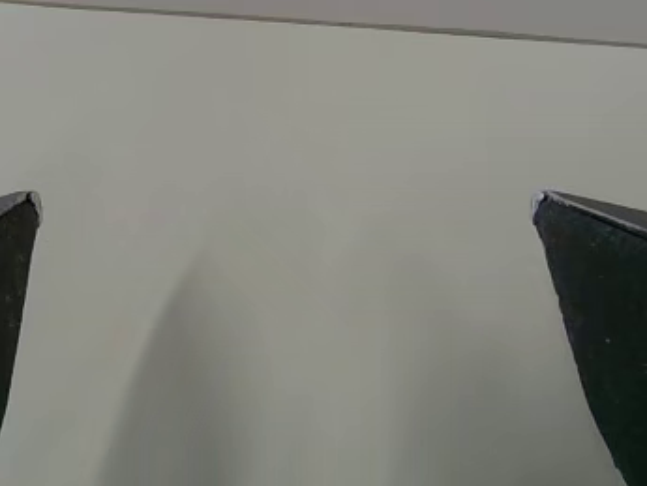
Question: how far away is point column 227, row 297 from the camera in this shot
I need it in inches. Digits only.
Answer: 5.7

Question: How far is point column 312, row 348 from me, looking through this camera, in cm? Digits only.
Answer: 13.4

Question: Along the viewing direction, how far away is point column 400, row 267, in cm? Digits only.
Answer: 14.2

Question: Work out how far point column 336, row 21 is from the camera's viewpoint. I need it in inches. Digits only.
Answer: 8.1

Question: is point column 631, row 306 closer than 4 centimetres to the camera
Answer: no

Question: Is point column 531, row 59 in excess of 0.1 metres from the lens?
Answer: yes

